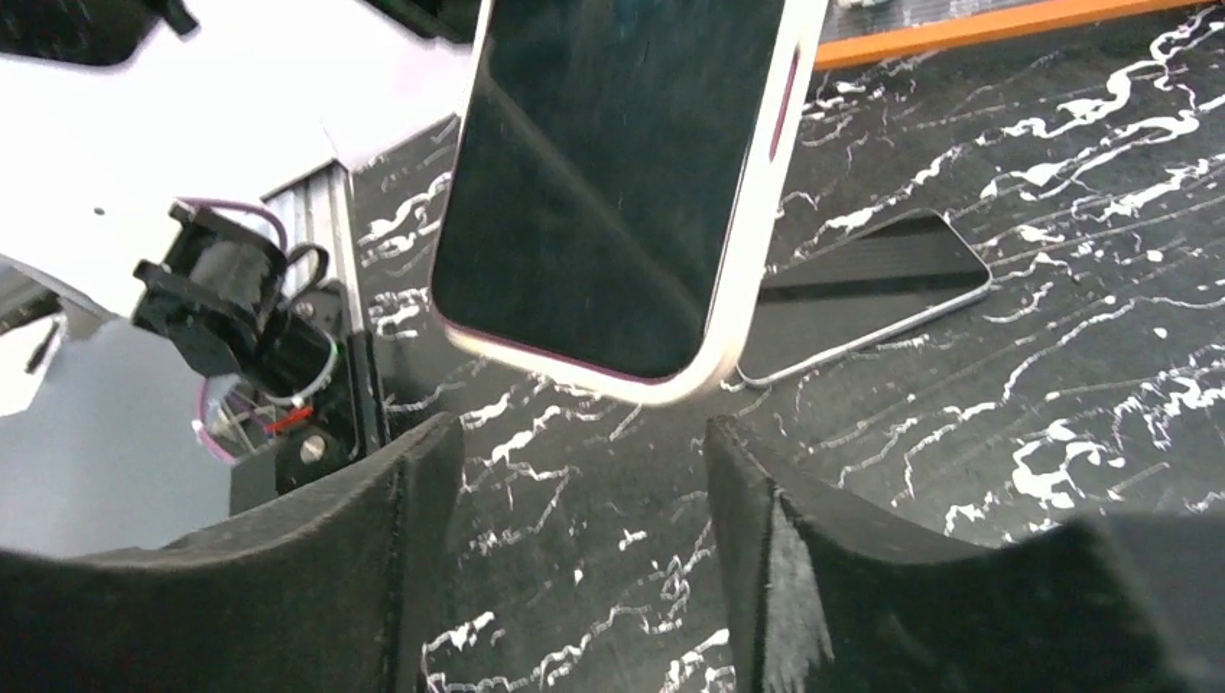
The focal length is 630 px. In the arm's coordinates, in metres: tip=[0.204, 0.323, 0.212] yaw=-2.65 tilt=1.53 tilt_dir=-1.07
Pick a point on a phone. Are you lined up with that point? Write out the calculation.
Phone: pixel (607, 160)
Going straight down, the gripper lands at: (580, 426)
Offset right in the image ≈ 0.026 m
Offset up in the image ≈ 0.021 m
Image right, in the arm's axes = (cos(yaw), sin(yaw)) = (cos(-2.65), sin(-2.65)) = (-0.882, -0.472)
Image up, in the arm's axes = (-sin(yaw), cos(yaw)) = (0.472, -0.882)
Move = offset right × image right + offset up × image up = 0.026 × (-0.882, -0.472) + 0.021 × (0.472, -0.882) = (-0.013, -0.031) m
Goal = tip + move = (0.204, 0.323) + (-0.013, -0.031) = (0.191, 0.292) m
Length of the move = √((-0.013)² + (-0.031)²) = 0.034 m
Lined up (within 0.02 m)? 0.034 ≥ 0.02, so no
